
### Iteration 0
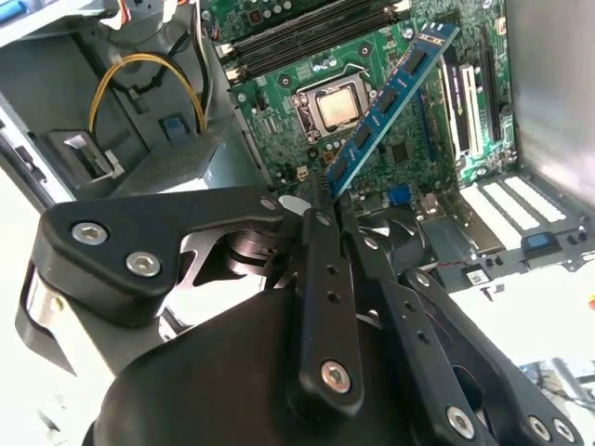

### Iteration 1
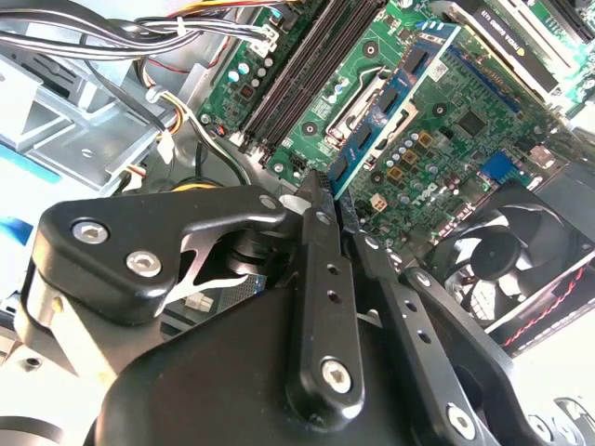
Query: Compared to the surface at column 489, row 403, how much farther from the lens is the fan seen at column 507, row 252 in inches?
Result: 6.1
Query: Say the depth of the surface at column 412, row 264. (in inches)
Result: 13.4
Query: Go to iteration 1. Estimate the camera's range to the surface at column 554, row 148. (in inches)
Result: 11.3
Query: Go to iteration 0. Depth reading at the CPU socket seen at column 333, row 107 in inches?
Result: 13.5
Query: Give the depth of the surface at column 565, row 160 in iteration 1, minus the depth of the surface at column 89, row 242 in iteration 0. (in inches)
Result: 8.0
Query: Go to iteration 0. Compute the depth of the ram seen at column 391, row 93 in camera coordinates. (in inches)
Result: 6.2
